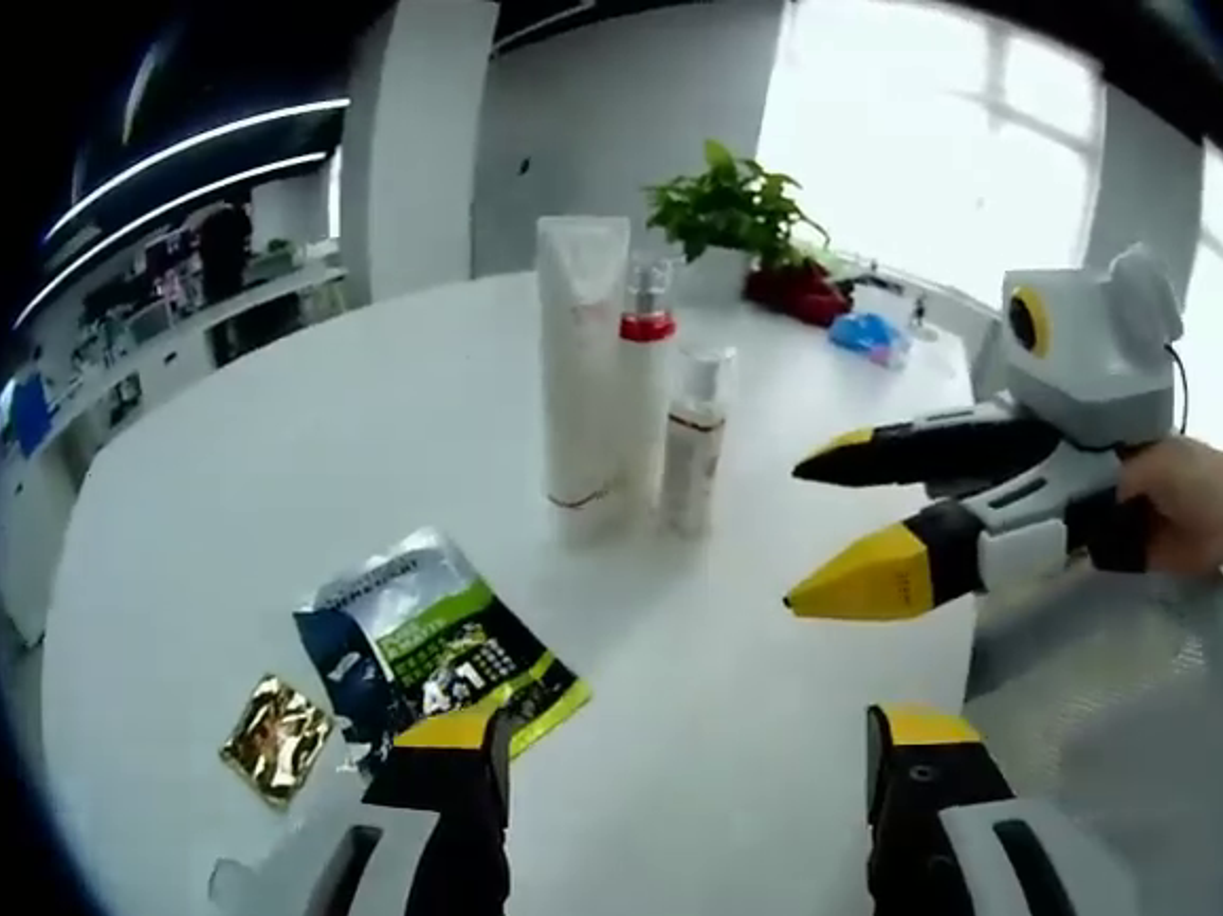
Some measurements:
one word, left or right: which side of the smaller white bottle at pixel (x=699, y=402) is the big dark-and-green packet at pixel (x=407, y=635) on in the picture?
left
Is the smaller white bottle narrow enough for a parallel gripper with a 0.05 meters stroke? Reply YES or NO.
YES
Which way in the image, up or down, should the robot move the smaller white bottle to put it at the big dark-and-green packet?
down
